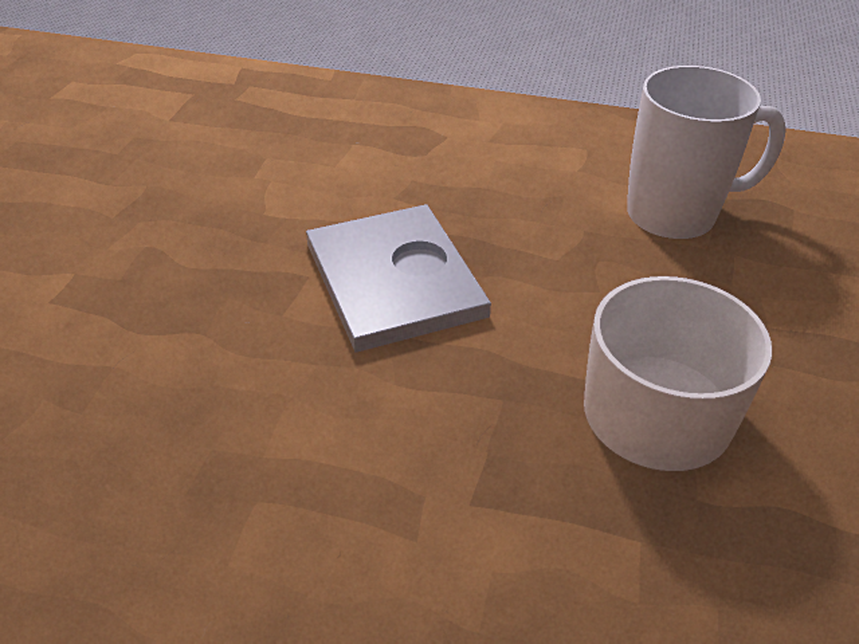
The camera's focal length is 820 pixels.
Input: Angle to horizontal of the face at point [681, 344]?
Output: 86°.
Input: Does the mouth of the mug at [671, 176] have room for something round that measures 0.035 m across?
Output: Yes.
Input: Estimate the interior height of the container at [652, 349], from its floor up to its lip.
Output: 0.056 m.
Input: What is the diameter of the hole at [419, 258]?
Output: 0.035 m.
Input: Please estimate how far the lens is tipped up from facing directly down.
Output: 46°.
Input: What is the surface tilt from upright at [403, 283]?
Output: 90°.
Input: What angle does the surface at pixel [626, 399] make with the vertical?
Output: 2°.
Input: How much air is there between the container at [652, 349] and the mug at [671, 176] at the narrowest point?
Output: 0.111 m.
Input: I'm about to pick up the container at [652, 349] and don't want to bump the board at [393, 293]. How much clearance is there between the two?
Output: 0.074 m.
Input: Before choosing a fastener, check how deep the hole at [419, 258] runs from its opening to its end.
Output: 0.007 m.
